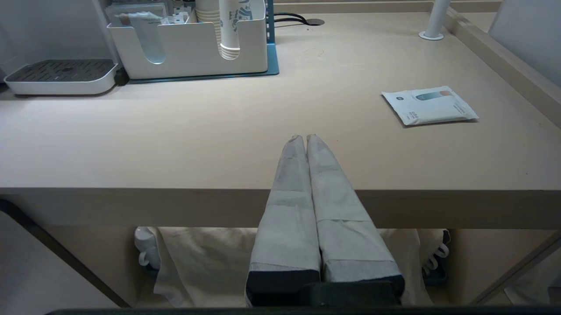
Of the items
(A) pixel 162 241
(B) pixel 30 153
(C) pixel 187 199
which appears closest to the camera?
(C) pixel 187 199

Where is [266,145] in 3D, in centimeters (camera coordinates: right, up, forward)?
(-1.8, 2.4, 42.1)

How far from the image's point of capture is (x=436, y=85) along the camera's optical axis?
53.0 cm

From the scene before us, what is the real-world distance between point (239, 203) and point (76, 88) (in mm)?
398

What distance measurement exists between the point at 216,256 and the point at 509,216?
1.980 feet

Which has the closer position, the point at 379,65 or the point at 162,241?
the point at 379,65

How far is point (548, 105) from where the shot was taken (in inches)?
17.65

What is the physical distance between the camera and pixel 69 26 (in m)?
0.542

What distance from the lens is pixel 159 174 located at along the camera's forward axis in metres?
0.384

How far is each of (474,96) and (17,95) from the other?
851 millimetres

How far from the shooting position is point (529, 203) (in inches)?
14.40

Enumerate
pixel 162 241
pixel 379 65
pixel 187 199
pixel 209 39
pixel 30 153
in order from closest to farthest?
pixel 187 199, pixel 30 153, pixel 209 39, pixel 379 65, pixel 162 241

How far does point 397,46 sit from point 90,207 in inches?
27.27

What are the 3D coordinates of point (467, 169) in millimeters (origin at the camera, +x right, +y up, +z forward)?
(252, -10, 375)

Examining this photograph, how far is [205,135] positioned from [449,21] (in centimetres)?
70.2

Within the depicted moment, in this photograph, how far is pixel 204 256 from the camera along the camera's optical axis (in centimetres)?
72.0

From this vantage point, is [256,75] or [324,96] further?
[256,75]

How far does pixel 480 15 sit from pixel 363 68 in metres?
0.507

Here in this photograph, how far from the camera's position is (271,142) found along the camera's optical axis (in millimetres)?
425

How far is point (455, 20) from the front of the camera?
0.703 metres

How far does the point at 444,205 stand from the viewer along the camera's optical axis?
37.4 centimetres

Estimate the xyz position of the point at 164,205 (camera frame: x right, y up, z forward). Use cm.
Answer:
(-15.8, -6.1, 39.5)

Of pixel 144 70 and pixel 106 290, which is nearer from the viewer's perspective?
pixel 144 70
